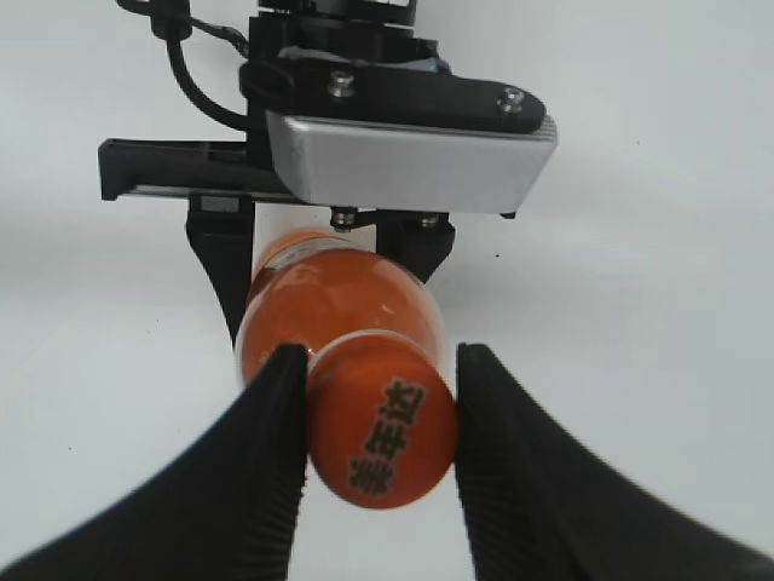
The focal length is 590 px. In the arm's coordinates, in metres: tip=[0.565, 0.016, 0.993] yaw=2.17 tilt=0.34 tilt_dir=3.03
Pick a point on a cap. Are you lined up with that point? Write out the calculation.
Cap: at (383, 430)
Going straight down, the gripper lands at: (384, 393)
Offset right in the image ≈ -0.002 m
Offset up in the image ≈ -0.003 m
Image right, in the arm's axes = (cos(yaw), sin(yaw)) = (cos(2.17), sin(2.17)) = (-0.564, 0.826)
Image up, in the arm's axes = (-sin(yaw), cos(yaw)) = (-0.826, -0.564)
Move = offset right × image right + offset up × image up = -0.002 × (-0.564, 0.826) + (-0.003) × (-0.826, -0.564) = (0.004, 0.000) m
Target = tip + move = (0.565, 0.016) + (0.004, 0.000) = (0.569, 0.016) m
Length of the move = √(0.004² + 0.000²) = 0.004 m
Lined up (within 0.02 m)? 0.004 < 0.02, so yes
